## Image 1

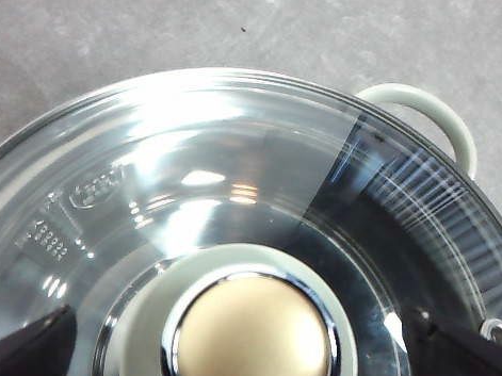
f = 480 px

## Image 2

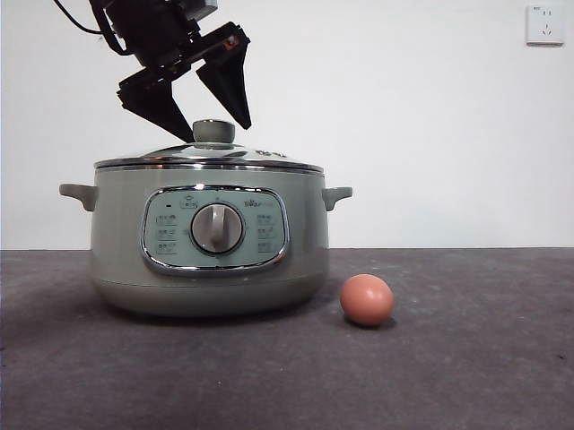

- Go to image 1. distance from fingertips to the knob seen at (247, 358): 0.5 inches
